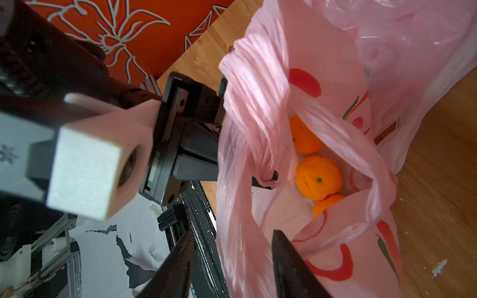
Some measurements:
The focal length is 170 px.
<question>wrist camera vertical offset from the tool axis to the pink bag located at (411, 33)
Report lengths in cm. No need to be exact. Answer in a sentence.</question>
<answer>In the gripper frame, the vertical correction needed to align with the pink bag is 12 cm up.</answer>
<question>With respect to the gripper, is the pink bag located on the left or on the right? Answer in a sentence.</question>
<answer>With the gripper as reference, the pink bag sits to the right.</answer>
<question>Estimate how much forward motion is left before the fingertips draw even with the pink bag. Report lengths in cm. No need to be exact. Answer in a sentence.</question>
<answer>The forward distance from the fingertips along the approach axis to the pink bag is 28 cm.</answer>
